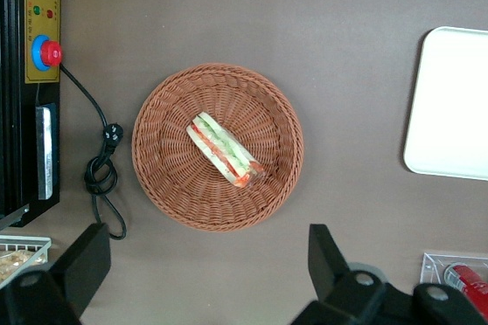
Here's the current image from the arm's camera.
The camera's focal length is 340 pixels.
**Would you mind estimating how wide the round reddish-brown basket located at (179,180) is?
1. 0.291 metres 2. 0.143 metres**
1

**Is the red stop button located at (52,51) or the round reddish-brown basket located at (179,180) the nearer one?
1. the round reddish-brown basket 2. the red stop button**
2

